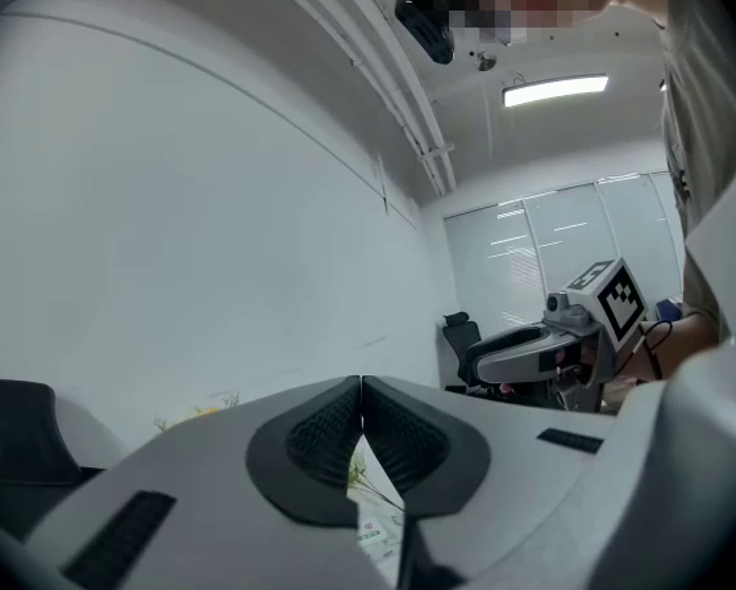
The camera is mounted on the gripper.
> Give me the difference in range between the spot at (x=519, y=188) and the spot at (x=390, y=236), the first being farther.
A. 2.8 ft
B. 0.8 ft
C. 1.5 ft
C.
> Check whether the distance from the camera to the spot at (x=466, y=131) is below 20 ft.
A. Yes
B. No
A.
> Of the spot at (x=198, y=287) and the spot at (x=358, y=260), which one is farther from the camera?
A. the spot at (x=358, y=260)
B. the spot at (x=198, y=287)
A.
